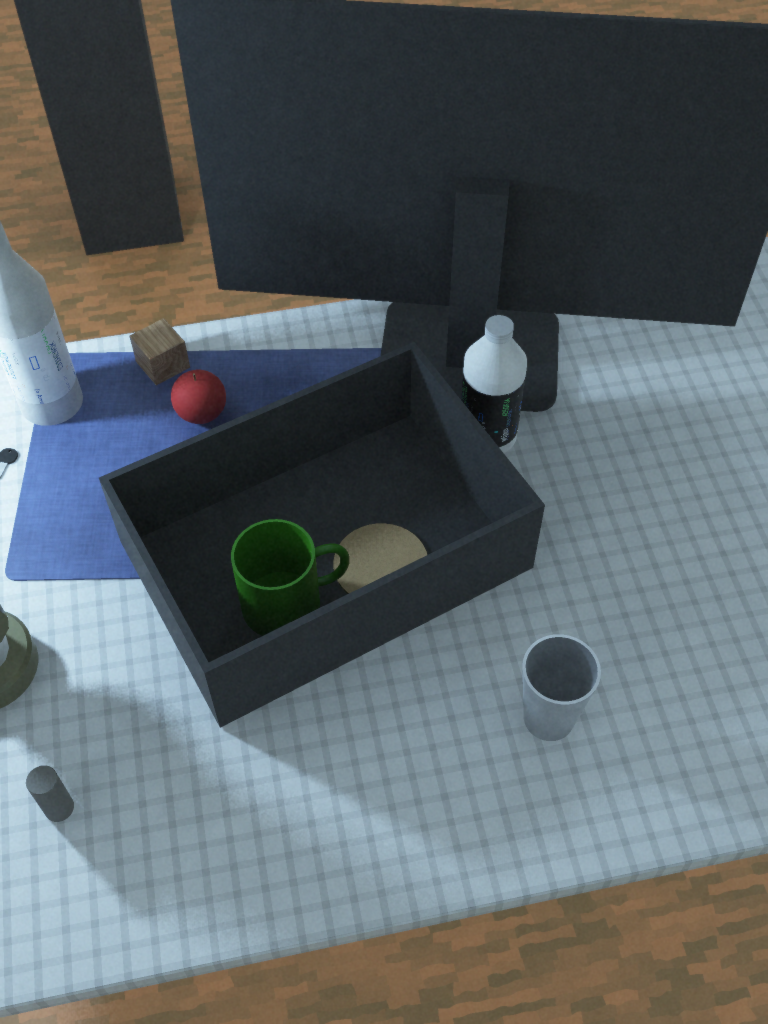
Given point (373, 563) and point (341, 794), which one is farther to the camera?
point (373, 563)

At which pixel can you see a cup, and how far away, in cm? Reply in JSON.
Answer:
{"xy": [558, 680], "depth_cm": 116.9}

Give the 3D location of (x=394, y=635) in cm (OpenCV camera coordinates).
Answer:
(1.1, 13.0, 122.7)

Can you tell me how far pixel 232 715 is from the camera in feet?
3.838

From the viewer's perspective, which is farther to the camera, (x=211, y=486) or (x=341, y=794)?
(x=211, y=486)

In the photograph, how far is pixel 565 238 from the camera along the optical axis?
128.7 centimetres

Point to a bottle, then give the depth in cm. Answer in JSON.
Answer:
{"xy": [495, 381], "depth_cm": 126.8}

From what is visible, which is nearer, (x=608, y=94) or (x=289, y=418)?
(x=608, y=94)

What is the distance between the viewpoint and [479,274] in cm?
130.8

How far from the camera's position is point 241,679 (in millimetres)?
1123

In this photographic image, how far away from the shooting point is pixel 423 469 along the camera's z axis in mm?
1357

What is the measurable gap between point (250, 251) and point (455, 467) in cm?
34.5

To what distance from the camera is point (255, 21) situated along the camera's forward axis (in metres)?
1.109

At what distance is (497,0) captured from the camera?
11.391ft

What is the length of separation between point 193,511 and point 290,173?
0.387 m

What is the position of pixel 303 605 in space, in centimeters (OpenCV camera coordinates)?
(-8.2, 9.6, 119.5)

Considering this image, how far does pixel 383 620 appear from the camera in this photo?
1.188m

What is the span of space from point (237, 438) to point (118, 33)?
1504 millimetres

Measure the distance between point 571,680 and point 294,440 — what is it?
41.3 centimetres
